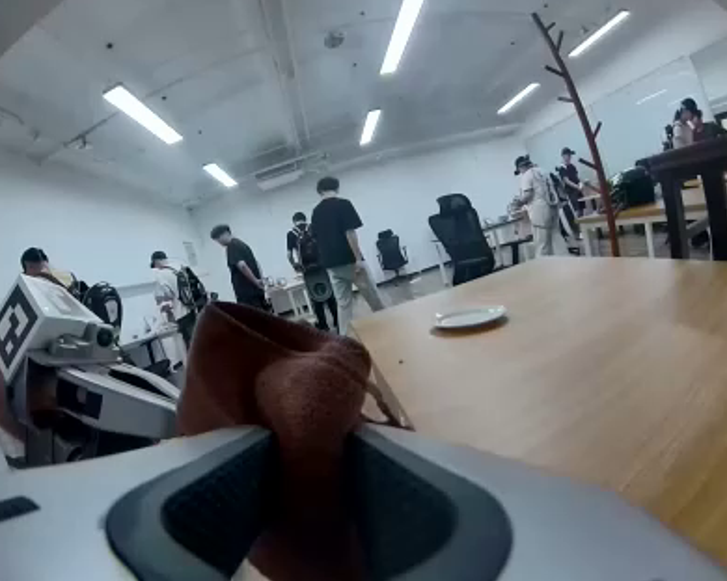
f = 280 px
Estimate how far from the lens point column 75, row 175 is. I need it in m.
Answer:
2.382 m
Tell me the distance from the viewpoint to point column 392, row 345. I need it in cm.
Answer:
61.6 cm
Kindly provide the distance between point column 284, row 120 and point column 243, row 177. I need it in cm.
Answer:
151.2 cm
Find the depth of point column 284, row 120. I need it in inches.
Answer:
163.1 in
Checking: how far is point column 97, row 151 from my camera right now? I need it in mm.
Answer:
2515 mm
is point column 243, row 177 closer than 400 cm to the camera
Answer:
no
